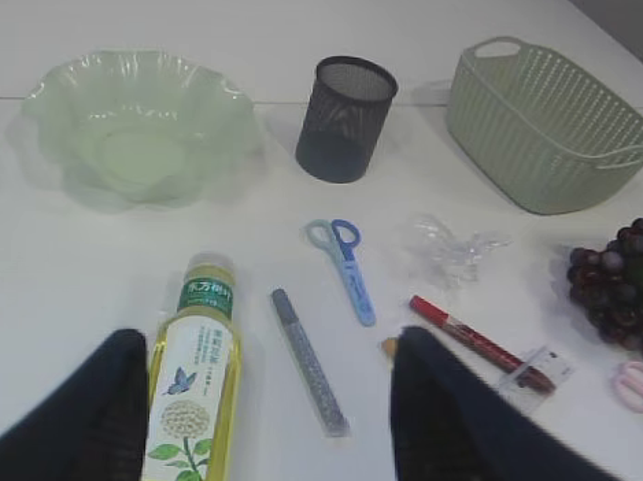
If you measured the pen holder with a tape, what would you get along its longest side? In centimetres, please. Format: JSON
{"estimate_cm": 13.0}
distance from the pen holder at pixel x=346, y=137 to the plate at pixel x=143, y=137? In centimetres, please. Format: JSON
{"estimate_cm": 20.6}
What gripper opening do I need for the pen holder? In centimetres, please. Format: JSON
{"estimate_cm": 7.6}
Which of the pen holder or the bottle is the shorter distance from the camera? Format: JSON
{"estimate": "bottle"}
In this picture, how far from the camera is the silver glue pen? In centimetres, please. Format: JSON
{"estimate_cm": 51.4}
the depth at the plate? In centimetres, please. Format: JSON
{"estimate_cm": 68.9}
